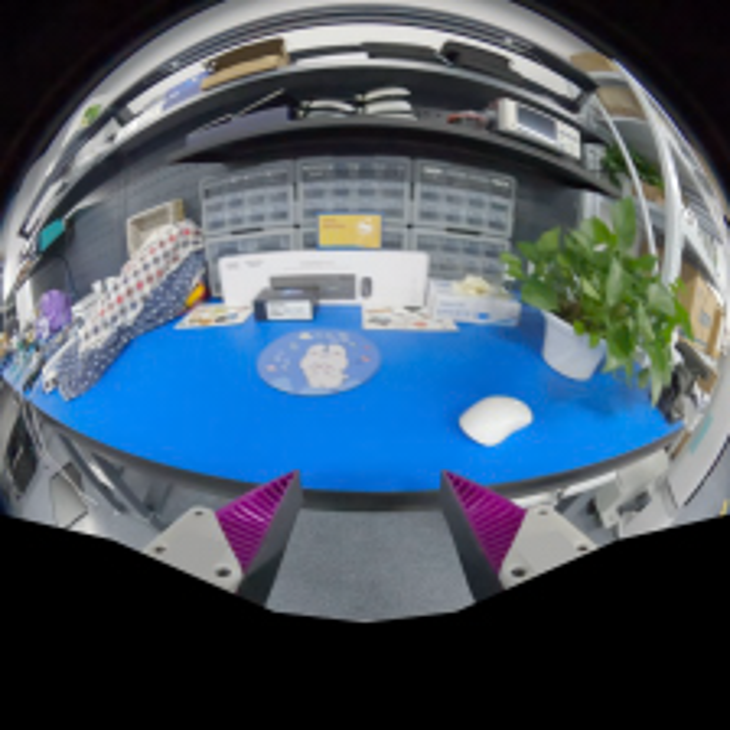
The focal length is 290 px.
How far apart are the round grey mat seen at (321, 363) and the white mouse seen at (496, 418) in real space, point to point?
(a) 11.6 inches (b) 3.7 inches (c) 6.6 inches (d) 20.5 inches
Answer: a
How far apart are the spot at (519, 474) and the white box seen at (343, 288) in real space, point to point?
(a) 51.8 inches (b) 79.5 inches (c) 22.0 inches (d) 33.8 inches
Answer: c
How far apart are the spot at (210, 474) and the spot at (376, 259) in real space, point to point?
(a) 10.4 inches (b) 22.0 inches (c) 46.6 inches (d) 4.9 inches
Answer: b
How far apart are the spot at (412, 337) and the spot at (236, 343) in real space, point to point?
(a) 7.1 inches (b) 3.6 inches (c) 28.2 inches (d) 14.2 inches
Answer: d
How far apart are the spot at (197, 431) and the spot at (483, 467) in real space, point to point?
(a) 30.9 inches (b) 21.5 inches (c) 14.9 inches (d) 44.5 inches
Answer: c
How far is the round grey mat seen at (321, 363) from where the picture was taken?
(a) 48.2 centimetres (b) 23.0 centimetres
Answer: a
